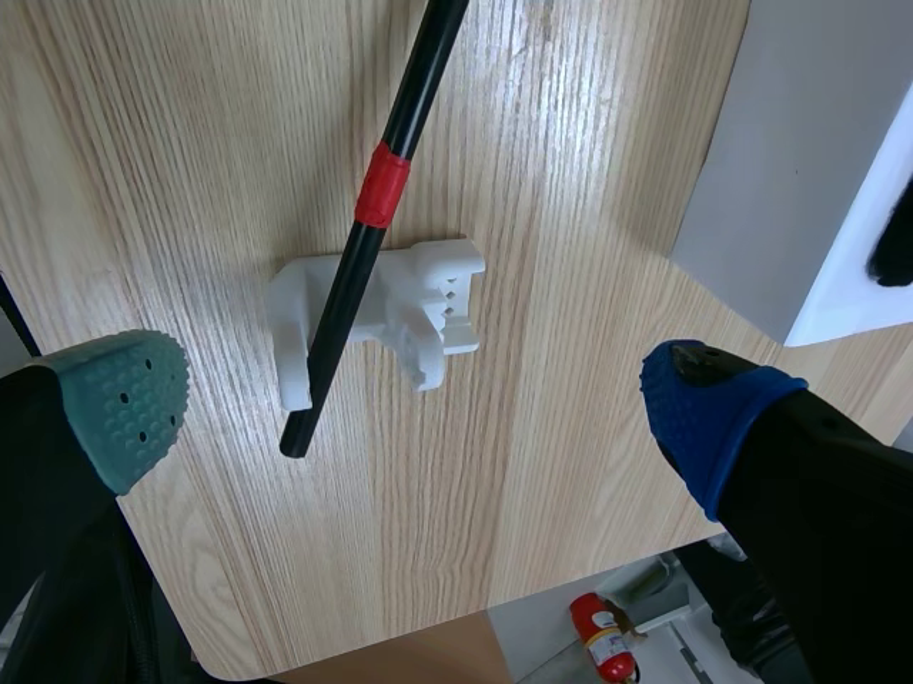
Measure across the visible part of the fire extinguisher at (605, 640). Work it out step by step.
True span ≈ 15.2 cm
Endpoints: (588, 649), (621, 632)
Span in pixels = sqrt((621 - 588)^2 + (649 - 632)^2) = 37 px
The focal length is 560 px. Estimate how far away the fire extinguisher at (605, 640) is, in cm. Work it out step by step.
Depth = focal length * true span / span in pixels = 560 * 15.2 / 37 = 230.1 cm
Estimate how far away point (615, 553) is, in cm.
46.5
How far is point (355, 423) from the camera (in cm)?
28.3
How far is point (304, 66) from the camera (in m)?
0.18
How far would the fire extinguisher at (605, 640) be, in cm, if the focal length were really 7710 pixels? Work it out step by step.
Depth = focal length * true span / span in pixels = 7710 * 15.2 / 37 = 3167.4 cm
